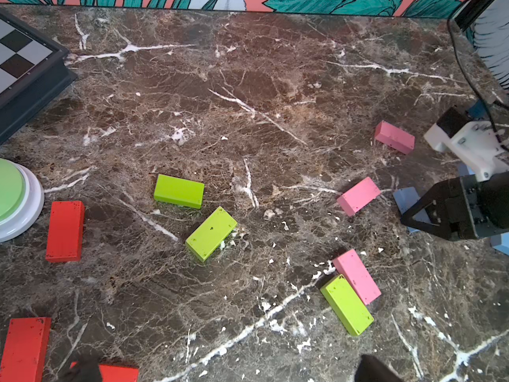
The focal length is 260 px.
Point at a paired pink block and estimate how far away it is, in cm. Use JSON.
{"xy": [389, 135], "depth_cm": 42.8}
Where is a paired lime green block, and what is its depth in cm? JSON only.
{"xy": [345, 301], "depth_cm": 31.2}
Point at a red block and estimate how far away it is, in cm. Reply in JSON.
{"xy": [19, 378], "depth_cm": 23.0}
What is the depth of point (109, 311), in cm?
27.5
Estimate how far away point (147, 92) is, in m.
0.385
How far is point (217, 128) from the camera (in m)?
0.385
